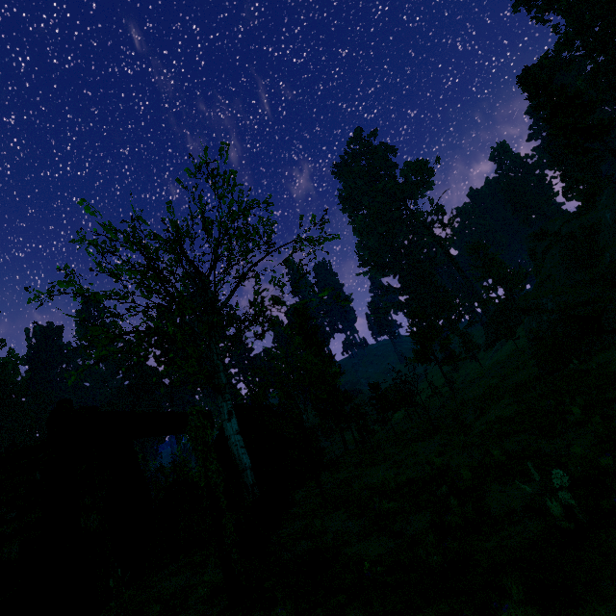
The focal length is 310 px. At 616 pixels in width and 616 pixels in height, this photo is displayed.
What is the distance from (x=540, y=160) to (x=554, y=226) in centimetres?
5986

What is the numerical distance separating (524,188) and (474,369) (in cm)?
4379

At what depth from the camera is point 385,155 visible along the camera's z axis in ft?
245

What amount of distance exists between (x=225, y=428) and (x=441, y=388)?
53.8 metres

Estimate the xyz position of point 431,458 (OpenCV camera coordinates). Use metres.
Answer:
(4.58, 5.58, 11.41)

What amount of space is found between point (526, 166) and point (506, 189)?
1356cm

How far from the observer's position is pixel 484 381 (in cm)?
3123

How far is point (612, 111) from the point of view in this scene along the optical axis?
7088 cm

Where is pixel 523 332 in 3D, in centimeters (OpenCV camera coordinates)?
(3206, 366, 4591)

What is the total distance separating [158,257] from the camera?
1519 cm

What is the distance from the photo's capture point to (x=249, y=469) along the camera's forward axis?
12.5 m

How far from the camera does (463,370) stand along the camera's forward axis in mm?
61750

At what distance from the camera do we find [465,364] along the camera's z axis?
215 ft

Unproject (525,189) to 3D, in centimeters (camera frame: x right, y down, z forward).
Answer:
(4796, -2627, 6806)

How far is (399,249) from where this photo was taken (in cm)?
6844

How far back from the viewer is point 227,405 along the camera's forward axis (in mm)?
13453
